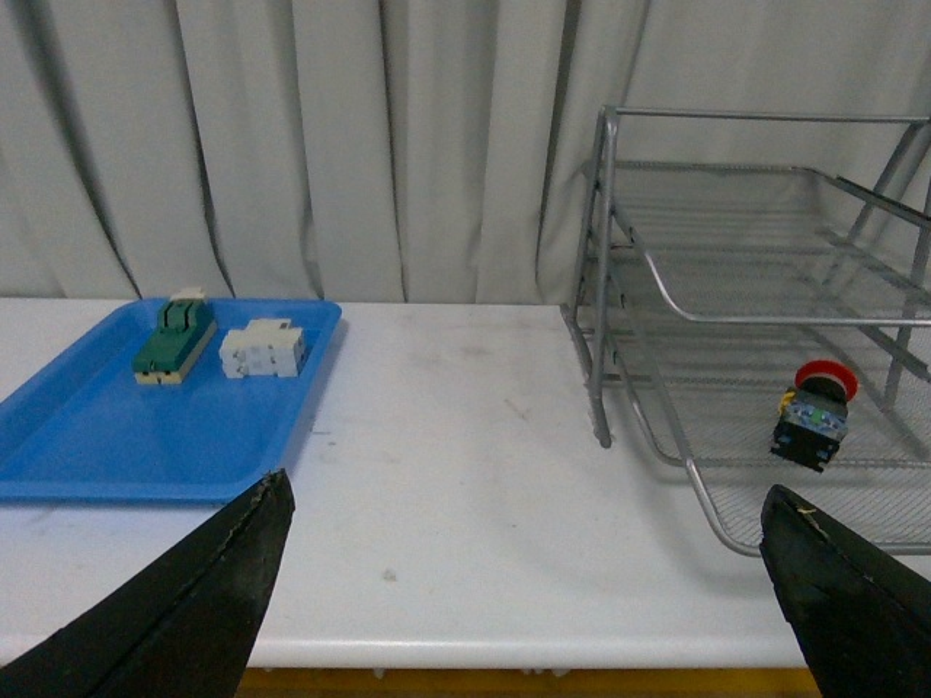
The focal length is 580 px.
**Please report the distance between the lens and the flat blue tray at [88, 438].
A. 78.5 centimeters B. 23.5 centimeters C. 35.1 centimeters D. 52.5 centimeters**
D

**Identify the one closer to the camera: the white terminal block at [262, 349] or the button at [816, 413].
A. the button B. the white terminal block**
A

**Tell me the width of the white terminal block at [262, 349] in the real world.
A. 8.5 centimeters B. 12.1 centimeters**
A

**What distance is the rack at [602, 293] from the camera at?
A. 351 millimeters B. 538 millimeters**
B

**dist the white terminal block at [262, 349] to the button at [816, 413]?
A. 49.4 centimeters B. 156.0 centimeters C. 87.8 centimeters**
A

